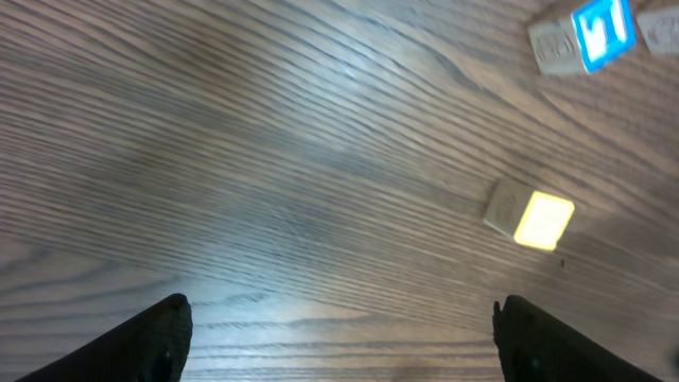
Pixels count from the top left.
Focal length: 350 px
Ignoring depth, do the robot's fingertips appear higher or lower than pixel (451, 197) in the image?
lower
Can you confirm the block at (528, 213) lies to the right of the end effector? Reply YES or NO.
YES
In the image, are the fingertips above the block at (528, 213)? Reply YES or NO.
NO
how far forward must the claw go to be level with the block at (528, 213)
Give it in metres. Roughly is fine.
0.09 metres
